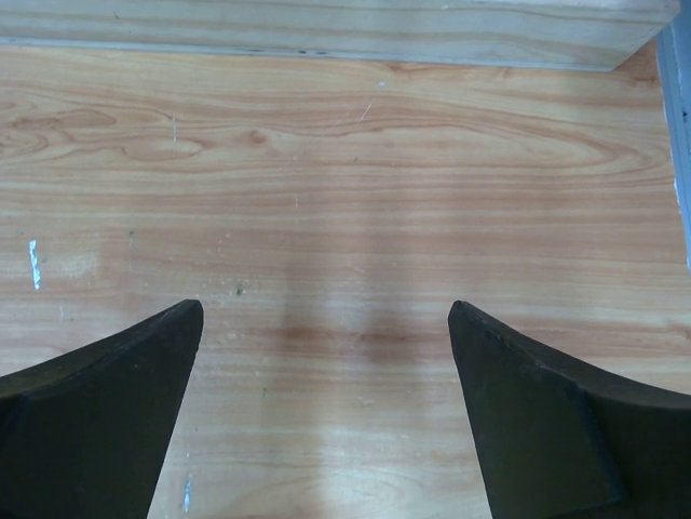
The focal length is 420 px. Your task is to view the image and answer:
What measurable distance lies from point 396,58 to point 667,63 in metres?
0.18

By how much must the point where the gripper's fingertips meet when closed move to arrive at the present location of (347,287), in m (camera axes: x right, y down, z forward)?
(0.009, -0.003, 0.084)

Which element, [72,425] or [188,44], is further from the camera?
[188,44]

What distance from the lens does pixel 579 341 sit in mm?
240

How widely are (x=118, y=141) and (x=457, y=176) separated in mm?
197

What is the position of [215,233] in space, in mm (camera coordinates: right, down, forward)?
(-70, -13, 231)

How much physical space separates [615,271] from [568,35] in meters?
0.14

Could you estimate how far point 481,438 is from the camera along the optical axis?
11.9 centimetres

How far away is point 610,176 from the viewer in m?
0.26

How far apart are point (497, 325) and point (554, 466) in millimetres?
43

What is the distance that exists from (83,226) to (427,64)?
222mm

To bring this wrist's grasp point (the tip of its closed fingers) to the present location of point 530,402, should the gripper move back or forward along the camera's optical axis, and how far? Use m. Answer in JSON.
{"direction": "back", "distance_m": 0.061}

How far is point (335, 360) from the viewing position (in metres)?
0.23

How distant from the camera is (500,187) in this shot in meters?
0.25

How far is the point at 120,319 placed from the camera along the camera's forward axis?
218 mm

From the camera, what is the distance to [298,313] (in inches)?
8.96

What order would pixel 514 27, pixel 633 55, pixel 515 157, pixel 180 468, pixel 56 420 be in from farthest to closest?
pixel 633 55, pixel 515 157, pixel 514 27, pixel 180 468, pixel 56 420

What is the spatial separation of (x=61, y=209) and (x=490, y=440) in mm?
236

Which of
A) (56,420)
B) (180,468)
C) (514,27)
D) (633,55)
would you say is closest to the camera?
(56,420)

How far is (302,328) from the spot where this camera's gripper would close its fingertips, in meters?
0.08

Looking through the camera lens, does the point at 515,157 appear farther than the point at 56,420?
Yes

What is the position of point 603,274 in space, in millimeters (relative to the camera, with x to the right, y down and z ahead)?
(156, 10, 249)

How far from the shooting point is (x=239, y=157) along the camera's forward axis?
240mm

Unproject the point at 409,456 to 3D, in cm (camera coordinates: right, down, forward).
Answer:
(3.5, 10.5, 22.0)

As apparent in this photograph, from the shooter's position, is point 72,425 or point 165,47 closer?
point 72,425

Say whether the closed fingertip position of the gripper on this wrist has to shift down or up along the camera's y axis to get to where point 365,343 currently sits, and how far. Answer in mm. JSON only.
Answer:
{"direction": "down", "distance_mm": 27}

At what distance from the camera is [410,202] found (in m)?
0.24
